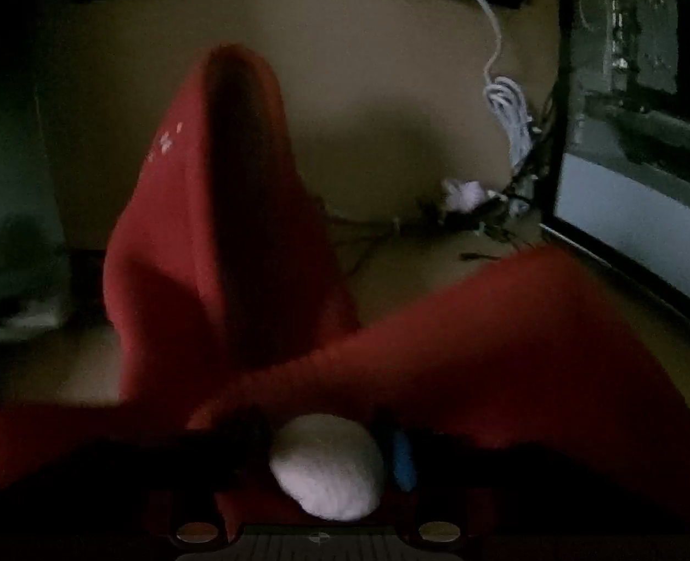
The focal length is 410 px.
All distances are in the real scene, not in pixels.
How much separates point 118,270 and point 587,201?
0.43m

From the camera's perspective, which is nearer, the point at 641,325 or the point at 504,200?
the point at 641,325

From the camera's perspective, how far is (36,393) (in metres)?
0.24

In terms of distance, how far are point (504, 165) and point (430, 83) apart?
13.7cm

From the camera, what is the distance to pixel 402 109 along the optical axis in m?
0.42

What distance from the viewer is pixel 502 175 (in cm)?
47.0

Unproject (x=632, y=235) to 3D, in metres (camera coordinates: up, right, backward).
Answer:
(0.053, 0.288, -0.333)

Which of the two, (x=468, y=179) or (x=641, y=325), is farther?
(x=468, y=179)

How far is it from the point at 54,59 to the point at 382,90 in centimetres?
34.7

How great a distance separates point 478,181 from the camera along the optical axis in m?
0.47

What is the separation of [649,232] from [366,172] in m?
0.31

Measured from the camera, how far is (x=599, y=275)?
1.230 feet

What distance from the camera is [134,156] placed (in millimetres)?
357

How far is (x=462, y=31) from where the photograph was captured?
38.4 centimetres

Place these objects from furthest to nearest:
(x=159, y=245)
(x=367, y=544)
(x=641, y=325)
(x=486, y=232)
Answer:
(x=486, y=232), (x=641, y=325), (x=159, y=245), (x=367, y=544)

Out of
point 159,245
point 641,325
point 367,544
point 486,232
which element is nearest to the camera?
point 367,544

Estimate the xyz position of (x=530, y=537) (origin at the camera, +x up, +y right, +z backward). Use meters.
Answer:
(-0.043, 0.033, -0.055)

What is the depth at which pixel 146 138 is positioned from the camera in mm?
357

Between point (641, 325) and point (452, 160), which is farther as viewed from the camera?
point (452, 160)

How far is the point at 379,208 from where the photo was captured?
1.501 feet

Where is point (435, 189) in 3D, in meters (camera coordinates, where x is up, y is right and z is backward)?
(0.108, 0.106, -0.465)

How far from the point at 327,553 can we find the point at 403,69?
1.460 ft

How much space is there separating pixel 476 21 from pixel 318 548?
19.45 inches
